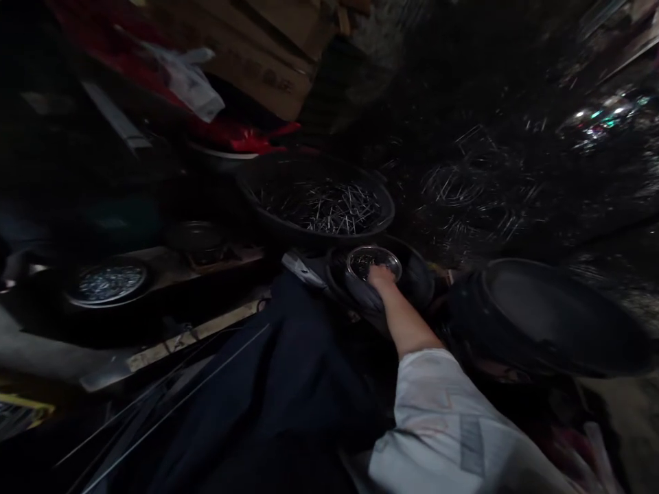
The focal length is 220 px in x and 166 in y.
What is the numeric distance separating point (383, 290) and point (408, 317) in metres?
0.120

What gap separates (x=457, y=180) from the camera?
1035mm

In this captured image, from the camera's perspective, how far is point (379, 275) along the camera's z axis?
0.581 m

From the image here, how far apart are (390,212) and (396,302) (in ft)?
1.242

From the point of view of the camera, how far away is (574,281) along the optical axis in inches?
24.43

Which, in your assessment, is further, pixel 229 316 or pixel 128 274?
pixel 229 316

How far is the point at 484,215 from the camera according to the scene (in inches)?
40.68

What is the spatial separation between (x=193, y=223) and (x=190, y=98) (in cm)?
45.2

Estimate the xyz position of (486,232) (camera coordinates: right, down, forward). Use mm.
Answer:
(763, -95, 983)

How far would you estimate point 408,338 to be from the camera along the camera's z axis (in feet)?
1.250

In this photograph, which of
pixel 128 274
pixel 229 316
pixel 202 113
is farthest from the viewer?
pixel 229 316

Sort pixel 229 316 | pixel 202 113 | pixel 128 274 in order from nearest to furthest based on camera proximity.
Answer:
pixel 202 113
pixel 128 274
pixel 229 316

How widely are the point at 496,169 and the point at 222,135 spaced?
131.1cm

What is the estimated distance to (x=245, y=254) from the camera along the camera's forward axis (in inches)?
33.75

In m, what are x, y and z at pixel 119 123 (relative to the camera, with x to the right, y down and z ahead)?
(-0.253, -0.197, 0.282)

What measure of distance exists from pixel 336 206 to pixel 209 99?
0.426 metres

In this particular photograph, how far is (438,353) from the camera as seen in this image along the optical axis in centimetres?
31.1

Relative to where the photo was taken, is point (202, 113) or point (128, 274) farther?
point (128, 274)

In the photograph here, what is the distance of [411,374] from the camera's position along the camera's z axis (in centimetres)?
28.2

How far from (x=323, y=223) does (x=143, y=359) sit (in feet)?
2.543

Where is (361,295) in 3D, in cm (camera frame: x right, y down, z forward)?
(10.7, 20.5, 68.8)

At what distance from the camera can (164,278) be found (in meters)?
0.730
